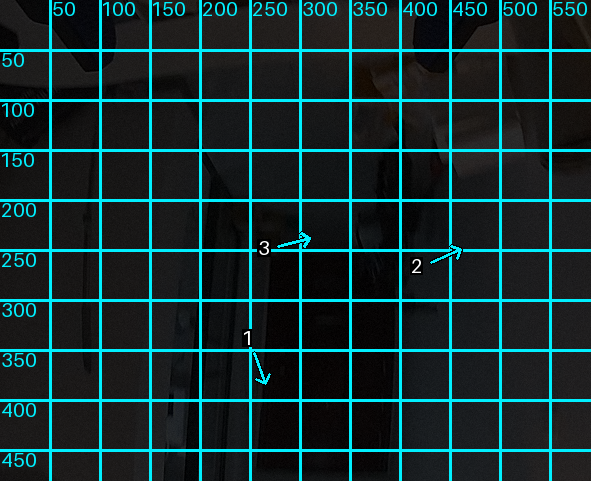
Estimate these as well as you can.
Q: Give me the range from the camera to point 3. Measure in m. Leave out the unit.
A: 3.87
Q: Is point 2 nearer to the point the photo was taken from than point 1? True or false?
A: True
